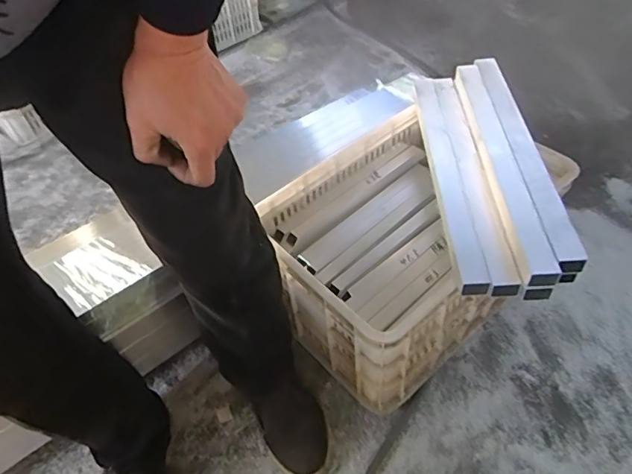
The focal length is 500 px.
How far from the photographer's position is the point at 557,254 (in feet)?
2.190

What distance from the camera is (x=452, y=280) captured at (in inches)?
28.24

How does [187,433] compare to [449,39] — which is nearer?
[187,433]

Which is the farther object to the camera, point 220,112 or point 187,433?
point 187,433

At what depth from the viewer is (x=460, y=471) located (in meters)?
0.816

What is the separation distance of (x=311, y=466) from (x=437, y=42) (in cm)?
134.1

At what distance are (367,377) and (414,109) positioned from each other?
52.9 cm

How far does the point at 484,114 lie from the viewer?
0.905 m

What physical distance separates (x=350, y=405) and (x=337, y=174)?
1.386 ft

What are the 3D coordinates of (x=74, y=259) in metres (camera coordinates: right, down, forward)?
(-0.385, 0.036, 0.802)

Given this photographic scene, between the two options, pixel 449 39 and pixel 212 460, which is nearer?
pixel 212 460

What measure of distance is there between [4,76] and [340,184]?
63.4 centimetres

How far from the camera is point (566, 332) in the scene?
3.138 feet

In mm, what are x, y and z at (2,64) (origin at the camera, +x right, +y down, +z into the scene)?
(-257, -141, 414)

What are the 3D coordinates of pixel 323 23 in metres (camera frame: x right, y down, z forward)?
(0.027, -0.740, 1.748)

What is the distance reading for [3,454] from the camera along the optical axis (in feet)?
3.123

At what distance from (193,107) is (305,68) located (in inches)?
48.06

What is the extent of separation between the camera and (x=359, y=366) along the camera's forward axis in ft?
2.638

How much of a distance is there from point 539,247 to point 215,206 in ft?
1.449

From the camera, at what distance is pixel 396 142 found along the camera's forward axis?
3.384ft

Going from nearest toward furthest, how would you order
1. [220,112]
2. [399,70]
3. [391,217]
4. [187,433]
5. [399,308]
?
[220,112]
[399,308]
[187,433]
[391,217]
[399,70]

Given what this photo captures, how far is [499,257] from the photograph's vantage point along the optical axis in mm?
697

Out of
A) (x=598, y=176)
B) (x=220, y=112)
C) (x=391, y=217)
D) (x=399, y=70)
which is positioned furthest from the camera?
(x=399, y=70)
